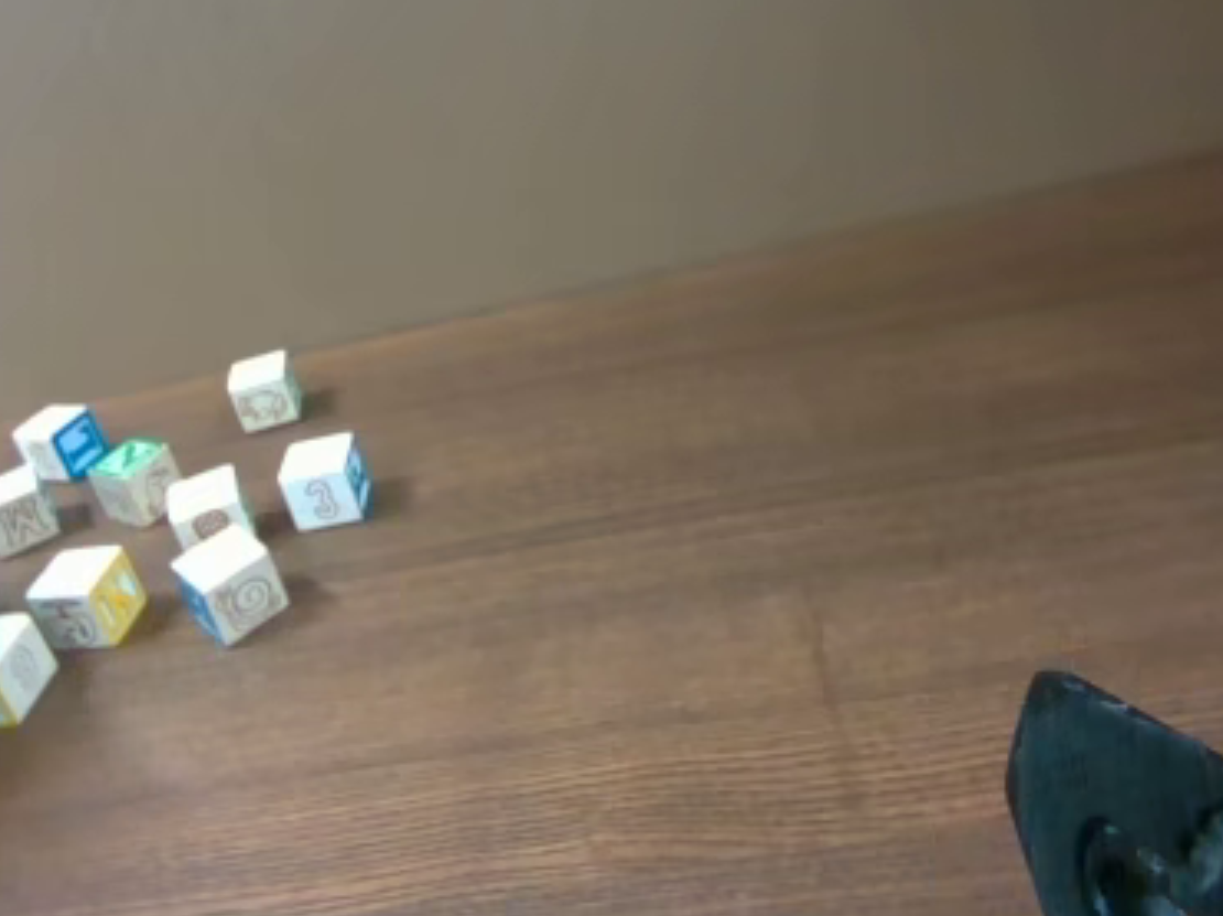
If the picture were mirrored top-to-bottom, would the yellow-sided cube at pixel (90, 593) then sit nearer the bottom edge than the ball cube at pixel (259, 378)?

No.

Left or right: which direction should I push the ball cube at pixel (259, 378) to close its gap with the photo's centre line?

Right.

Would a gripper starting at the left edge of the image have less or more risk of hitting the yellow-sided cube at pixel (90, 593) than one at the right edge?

More.

